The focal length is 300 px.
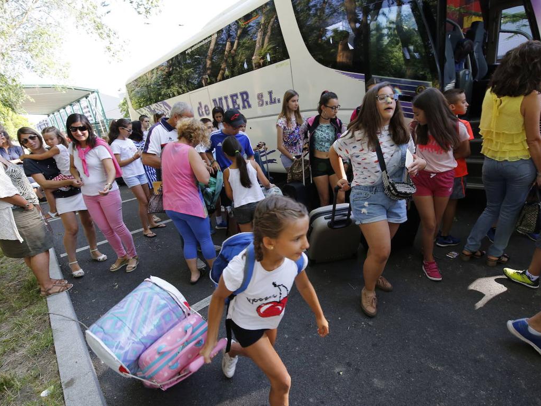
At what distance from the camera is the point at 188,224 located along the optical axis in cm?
324

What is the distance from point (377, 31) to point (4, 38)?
11.6 m

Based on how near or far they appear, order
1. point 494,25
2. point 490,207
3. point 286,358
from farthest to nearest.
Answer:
point 494,25
point 490,207
point 286,358

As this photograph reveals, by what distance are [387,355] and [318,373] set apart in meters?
0.53

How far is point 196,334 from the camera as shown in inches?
74.4

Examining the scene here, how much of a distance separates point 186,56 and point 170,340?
335 inches

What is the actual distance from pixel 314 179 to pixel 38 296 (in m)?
3.50

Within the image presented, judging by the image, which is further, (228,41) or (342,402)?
(228,41)

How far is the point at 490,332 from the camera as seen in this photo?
2.30 m

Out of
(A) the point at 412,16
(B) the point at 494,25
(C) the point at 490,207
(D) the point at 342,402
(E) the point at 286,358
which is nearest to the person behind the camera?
(D) the point at 342,402

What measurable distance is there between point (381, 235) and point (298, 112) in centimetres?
291

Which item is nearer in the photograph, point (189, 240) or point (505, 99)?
point (505, 99)

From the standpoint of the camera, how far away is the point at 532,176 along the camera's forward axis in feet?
8.90

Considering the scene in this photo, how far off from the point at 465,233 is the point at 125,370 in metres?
3.98

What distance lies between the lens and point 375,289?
2961mm

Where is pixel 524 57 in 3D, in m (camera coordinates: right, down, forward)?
(2.05, -1.17, 2.41)

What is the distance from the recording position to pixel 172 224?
5.53 meters

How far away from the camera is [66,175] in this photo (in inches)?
147

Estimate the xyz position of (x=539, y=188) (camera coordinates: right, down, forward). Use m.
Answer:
(2.48, -0.13, 2.75)

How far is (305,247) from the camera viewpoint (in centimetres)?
141

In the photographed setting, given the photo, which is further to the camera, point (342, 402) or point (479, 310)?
point (479, 310)

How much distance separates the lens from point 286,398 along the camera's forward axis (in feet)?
5.45

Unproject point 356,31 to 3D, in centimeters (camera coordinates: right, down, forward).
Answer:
(130, -258, 454)
